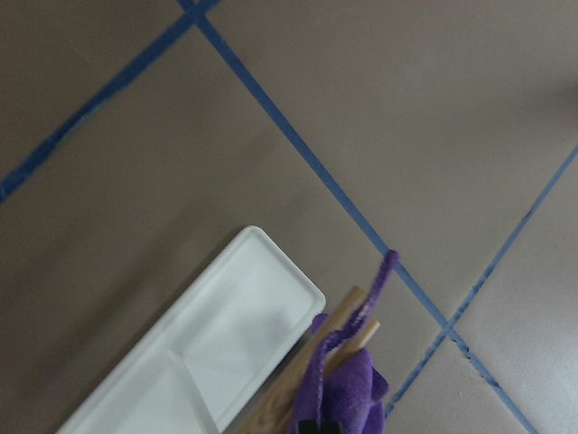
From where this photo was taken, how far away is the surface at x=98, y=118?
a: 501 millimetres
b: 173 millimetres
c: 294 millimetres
c

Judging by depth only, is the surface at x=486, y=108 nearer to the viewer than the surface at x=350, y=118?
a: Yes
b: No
b

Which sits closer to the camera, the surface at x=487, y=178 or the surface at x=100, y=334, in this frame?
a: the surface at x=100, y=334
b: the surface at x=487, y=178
a

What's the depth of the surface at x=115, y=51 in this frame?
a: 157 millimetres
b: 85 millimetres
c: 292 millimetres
c

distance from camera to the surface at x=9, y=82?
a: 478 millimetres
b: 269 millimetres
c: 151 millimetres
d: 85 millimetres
b

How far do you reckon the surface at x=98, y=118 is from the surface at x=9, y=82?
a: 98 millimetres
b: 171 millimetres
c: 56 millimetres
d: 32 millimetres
c

